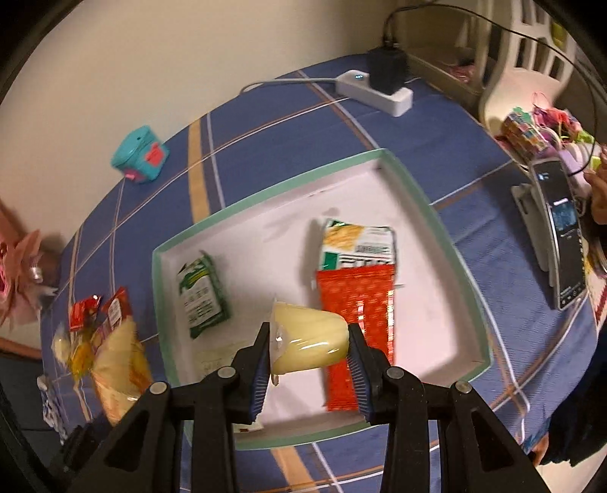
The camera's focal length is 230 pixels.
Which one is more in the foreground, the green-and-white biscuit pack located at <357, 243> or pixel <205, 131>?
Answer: The green-and-white biscuit pack located at <357, 243>, I think.
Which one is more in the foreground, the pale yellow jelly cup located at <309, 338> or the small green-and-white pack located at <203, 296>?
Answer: The pale yellow jelly cup, I think.
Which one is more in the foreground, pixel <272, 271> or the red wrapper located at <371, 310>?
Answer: The red wrapper located at <371, 310>, I think.
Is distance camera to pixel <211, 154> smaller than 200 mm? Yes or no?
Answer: No.
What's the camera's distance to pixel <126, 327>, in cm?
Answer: The camera is 12.5 cm from pixel <126, 327>.
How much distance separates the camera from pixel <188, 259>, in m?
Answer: About 0.246 m from the camera.
